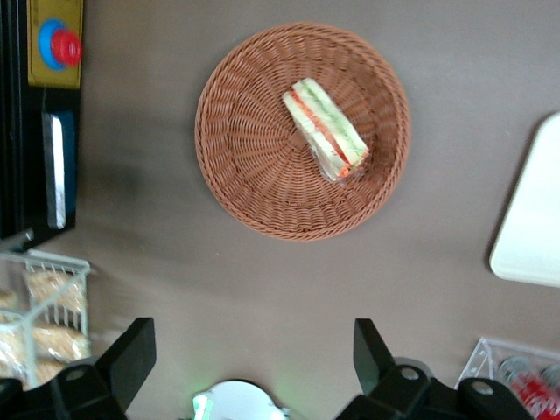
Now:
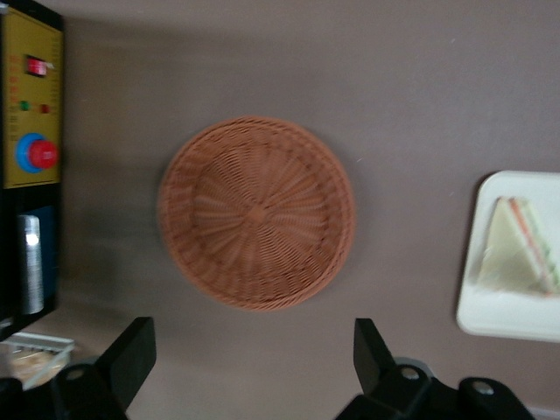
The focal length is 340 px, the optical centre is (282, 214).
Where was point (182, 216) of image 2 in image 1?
[218, 135]
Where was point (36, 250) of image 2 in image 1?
[61, 159]
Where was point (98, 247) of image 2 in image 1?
[120, 164]
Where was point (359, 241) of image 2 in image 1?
[402, 177]
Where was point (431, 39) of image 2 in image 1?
out of view
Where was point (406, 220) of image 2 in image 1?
[455, 157]
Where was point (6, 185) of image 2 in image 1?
[29, 81]
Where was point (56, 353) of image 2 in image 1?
[74, 274]
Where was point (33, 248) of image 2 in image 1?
[59, 156]
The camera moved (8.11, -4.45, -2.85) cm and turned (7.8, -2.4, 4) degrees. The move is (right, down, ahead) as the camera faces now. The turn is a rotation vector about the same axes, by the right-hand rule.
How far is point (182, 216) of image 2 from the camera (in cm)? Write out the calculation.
Same point in image 1: (218, 135)
Lens distortion: small
Without the rotation = (218, 135) rotated by (-7.8, 2.4, -4) degrees = (230, 187)
Shift in x = 230 − 182 = 48 px
Pixels from centre = 230 − 282 = -52 px
Depth = (focal length × move right − pixels from centre × move ahead) / shift = (340 × 8.11 − (-52) × (-2.85)) / 48 = (2757.4 − 148.2) / 48 = 2609.2 / 48 = 54.4 cm
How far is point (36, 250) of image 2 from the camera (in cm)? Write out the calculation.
Same point in image 1: (61, 159)
Lens distortion: small
Without the rotation = (61, 159) rotated by (-7.8, 2.4, -4) degrees = (81, 221)
Shift in x = 81 − 36 = 45 px
Pixels from centre = 81 − 282 = -201 px
Depth = (focal length × move right − pixels from centre × move ahead) / shift = (340 × 8.11 − (-201) × (-2.85)) / 45 = (2757.4 − 572.85) / 45 = 2184.55 / 45 = 48.5 cm
